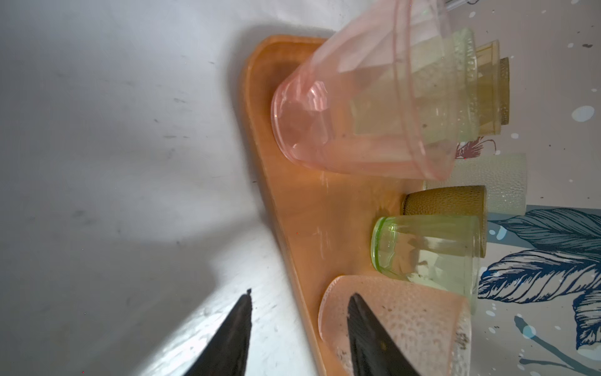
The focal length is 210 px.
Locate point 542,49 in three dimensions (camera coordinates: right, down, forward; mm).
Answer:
(438, -224, 379)

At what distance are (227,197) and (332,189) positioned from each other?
85 mm

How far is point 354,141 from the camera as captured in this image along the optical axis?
0.275ft

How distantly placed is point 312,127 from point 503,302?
2.077 feet

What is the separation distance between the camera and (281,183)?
4.98 inches

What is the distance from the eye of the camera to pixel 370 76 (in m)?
0.068

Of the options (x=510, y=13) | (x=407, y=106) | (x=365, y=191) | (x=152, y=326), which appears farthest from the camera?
(x=510, y=13)

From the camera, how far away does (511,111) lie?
0.415 m

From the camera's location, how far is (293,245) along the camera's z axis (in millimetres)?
134

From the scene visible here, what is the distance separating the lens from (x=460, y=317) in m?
0.108

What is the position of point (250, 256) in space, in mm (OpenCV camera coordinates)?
(-27, 37, 116)

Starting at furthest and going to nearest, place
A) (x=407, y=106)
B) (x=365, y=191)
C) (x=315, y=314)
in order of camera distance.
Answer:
1. (x=365, y=191)
2. (x=315, y=314)
3. (x=407, y=106)

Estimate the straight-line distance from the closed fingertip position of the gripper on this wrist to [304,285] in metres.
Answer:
0.050

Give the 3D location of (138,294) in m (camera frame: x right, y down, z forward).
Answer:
(-0.061, 0.040, 0.080)

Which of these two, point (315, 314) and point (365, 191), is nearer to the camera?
point (315, 314)

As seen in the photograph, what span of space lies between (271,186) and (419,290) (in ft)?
0.345

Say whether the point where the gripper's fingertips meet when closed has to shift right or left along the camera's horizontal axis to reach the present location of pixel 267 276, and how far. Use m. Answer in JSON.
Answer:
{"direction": "left", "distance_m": 0.018}

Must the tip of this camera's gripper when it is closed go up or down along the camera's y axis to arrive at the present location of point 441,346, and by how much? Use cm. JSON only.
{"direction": "down", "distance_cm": 1.9}

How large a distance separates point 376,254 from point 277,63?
17.9cm

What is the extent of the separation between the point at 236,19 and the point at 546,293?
2.167ft

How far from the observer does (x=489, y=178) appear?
28.2 cm

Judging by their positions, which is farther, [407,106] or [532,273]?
[532,273]

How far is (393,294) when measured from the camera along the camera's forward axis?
5.03 inches

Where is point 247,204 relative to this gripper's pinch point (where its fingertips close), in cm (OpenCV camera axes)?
(-2.7, -4.0, 1.9)

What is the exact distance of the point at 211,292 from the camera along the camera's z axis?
101 mm

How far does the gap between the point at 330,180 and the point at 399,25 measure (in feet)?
0.354
